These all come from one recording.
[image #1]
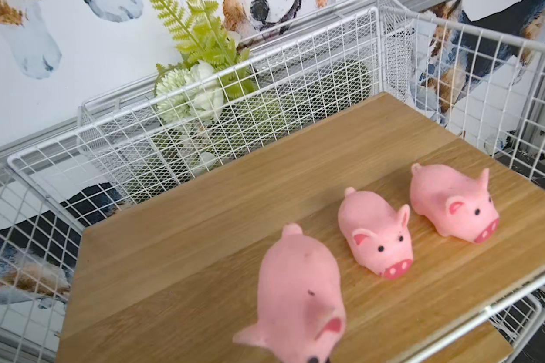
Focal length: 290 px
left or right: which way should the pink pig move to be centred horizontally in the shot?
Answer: Left.
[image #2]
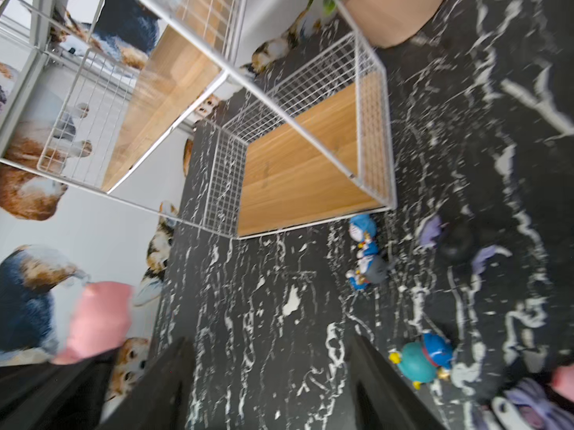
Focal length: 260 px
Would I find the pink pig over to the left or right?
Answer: Left.
